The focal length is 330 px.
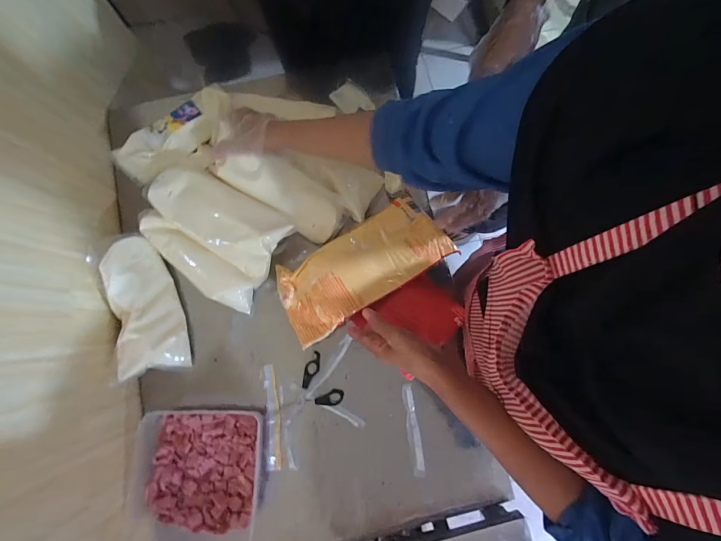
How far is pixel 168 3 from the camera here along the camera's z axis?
4.995ft

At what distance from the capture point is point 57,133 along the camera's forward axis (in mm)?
543

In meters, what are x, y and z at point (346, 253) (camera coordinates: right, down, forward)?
(-0.024, -0.029, 0.567)

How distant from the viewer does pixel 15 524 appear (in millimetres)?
366

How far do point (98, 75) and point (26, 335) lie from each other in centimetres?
57.0

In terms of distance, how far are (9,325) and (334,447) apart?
19.12 inches

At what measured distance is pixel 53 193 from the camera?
51.0 cm

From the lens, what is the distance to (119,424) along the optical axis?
1.747 feet

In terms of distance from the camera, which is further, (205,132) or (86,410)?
(205,132)

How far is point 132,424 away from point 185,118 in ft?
1.81

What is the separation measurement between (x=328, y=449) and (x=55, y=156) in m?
0.66

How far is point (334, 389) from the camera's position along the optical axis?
1.944ft

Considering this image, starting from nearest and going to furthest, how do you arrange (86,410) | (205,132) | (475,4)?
(86,410)
(205,132)
(475,4)

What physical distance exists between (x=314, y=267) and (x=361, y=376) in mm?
220

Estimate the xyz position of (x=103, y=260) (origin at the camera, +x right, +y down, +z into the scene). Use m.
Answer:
(-0.434, -0.017, 0.555)

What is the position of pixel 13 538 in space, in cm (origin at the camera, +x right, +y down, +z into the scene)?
(-38.2, 29.5, 36.2)

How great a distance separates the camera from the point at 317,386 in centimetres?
59.0

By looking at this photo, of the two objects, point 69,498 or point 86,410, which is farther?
point 86,410

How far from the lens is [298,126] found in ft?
1.58

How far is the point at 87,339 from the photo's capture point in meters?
0.51

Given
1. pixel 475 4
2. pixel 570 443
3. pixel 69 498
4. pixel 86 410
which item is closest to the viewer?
pixel 570 443

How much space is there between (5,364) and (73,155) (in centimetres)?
36.5

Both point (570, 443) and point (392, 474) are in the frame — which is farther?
point (392, 474)
